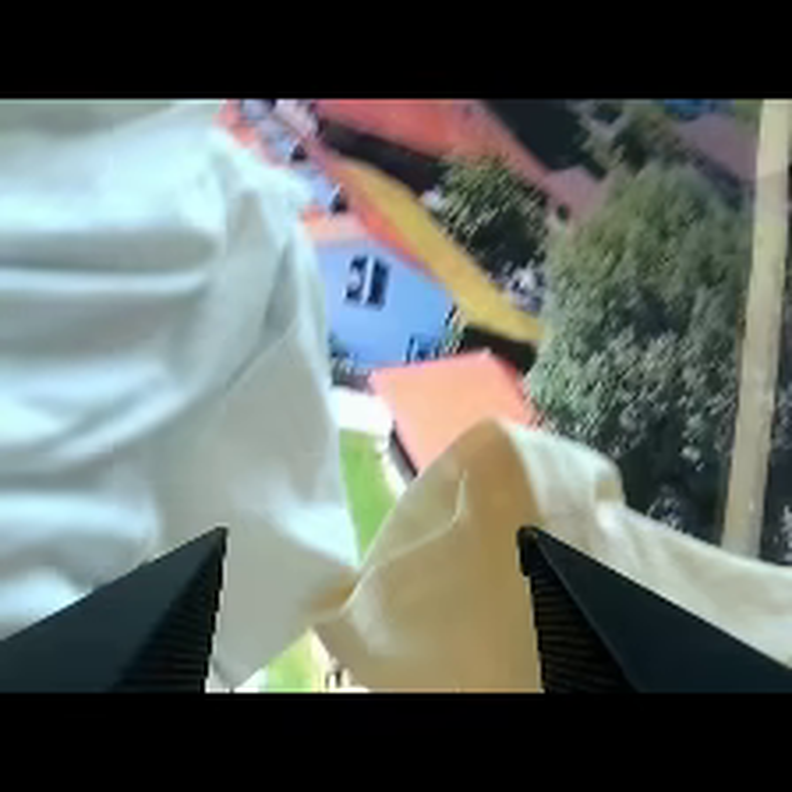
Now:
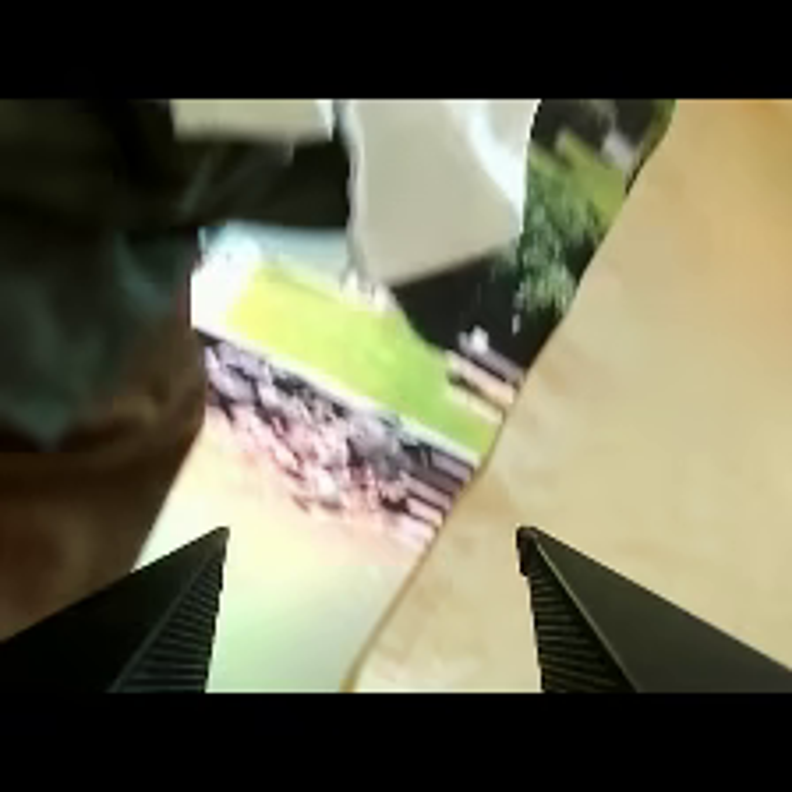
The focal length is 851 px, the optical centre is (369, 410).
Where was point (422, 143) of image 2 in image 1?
[261, 579]
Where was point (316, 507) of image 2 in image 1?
out of view
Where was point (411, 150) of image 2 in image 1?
[254, 589]
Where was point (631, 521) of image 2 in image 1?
out of view
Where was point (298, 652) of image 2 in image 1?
out of view
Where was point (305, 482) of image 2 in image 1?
out of view
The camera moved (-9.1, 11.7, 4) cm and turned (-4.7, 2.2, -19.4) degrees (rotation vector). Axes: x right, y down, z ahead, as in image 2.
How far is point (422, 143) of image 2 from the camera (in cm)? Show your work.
Same point in image 1: (261, 579)
Lens distortion: small
Without the rotation = (261, 579) rotated by (4.7, -2.2, 19.4) degrees = (191, 459)
Parallax in y = 459 − 143 = 316 px
Pixels from centre = 459 − 410 = 49 px
Depth = (focal length × move down − pixels from centre × move ahead) / parallax = (851 × 11.7 − 49 × 4) / 316 = (9956.7 − 196) / 316 = 9760.7 / 316 = 30.9 cm
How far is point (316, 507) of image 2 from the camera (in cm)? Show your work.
Same point in image 1: out of view, so can't triangulate
Depth ≈ 30.8 cm
